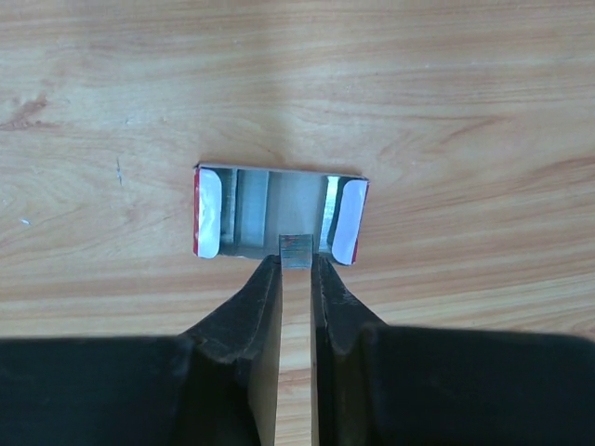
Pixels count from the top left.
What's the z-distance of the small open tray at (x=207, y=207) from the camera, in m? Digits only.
0.158
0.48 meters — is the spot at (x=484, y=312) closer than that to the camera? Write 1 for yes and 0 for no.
1
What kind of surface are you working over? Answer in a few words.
A light wood-grain surface
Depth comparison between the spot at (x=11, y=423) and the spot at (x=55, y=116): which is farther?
spot at (x=55, y=116)
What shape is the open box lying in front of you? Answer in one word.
Rectangular
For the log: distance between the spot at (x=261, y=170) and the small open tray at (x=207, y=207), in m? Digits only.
0.026
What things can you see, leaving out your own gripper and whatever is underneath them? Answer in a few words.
An open box and a small silvery block
